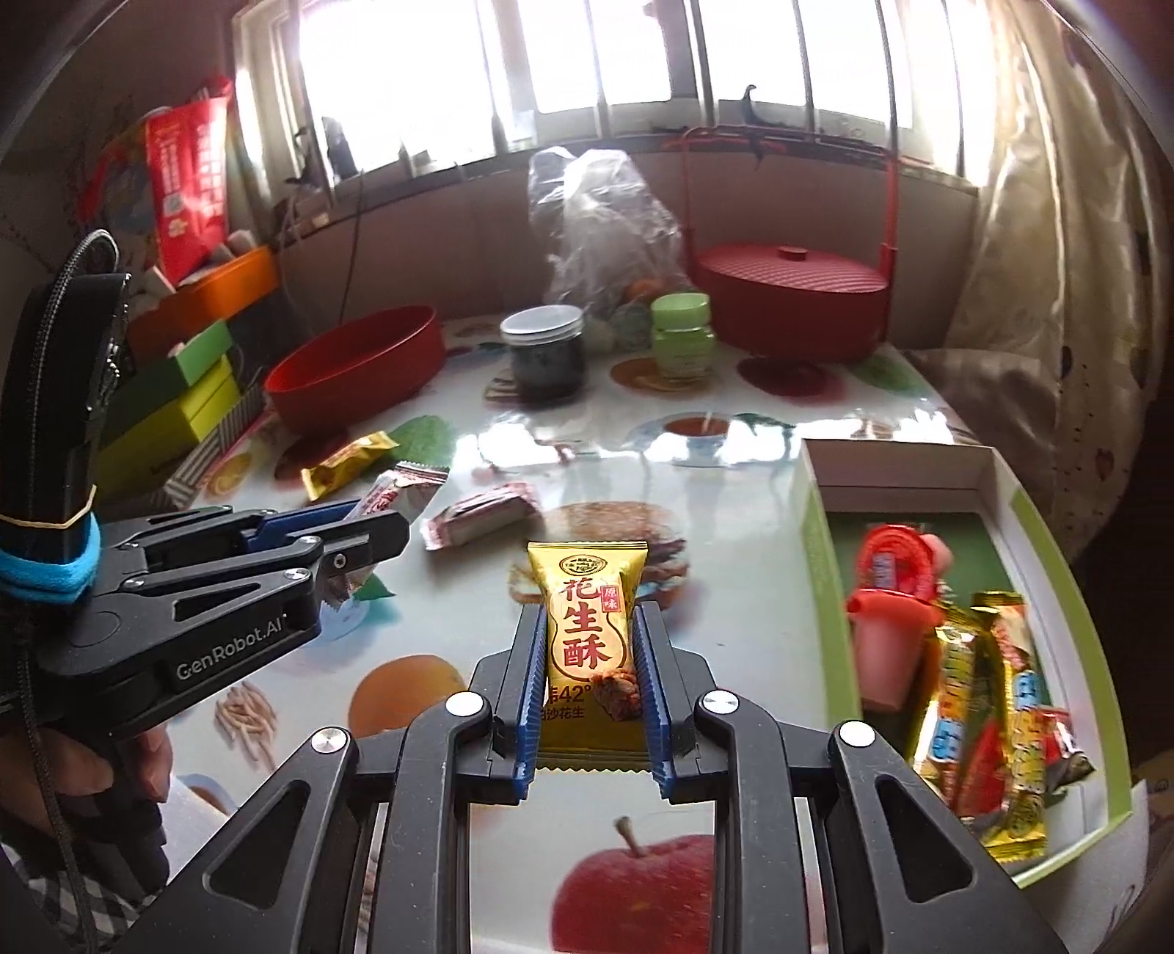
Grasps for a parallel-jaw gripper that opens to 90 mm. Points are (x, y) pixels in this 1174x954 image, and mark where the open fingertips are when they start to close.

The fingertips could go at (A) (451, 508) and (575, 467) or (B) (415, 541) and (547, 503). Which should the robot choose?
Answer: B

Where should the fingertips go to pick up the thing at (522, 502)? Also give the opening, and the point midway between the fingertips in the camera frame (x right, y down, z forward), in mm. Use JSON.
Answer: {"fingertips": [[412, 545], [549, 497]], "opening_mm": 89, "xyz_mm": [-64, 13, 266]}

